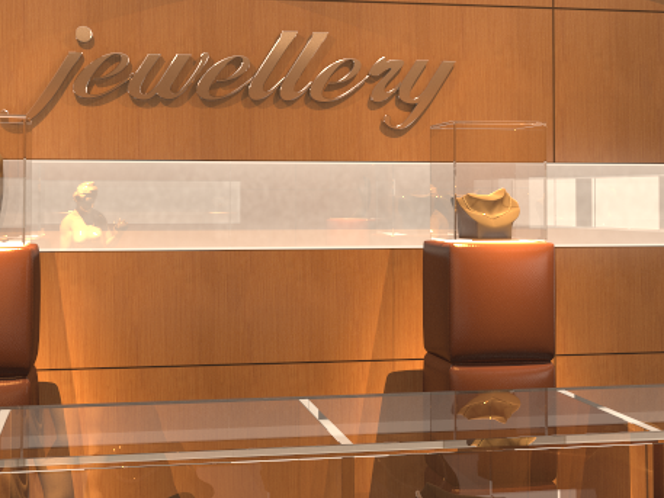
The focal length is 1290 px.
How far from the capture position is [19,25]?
18.6 ft

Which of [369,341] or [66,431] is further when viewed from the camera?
[369,341]

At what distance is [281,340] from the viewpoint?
19.4 ft

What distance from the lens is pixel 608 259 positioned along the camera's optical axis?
618 centimetres

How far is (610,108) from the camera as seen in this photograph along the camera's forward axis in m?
6.16

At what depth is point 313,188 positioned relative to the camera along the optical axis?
5927 millimetres

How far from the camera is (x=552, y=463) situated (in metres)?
2.49

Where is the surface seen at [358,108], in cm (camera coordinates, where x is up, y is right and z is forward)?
(65, 12, 594)

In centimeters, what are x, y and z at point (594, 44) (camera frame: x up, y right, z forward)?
(99, 127, 613)

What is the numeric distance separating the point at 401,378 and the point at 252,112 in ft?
4.63

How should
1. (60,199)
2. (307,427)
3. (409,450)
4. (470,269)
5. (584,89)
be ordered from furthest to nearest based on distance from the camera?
1. (584,89)
2. (60,199)
3. (470,269)
4. (307,427)
5. (409,450)

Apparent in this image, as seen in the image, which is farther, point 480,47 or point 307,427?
point 480,47

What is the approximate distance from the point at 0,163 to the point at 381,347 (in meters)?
1.99

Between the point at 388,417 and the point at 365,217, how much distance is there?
329cm

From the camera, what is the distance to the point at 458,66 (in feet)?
19.7

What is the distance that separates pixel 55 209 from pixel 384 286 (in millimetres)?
1519

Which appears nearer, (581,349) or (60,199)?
(60,199)

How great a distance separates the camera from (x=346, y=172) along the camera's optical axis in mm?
5950

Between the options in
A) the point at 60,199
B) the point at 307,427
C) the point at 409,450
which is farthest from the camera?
the point at 60,199

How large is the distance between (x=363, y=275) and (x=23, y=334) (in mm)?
1678

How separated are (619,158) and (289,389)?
1.93 metres

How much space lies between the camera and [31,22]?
568 cm

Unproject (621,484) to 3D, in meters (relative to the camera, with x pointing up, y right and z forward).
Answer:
(-0.46, 0.56, 2.52)
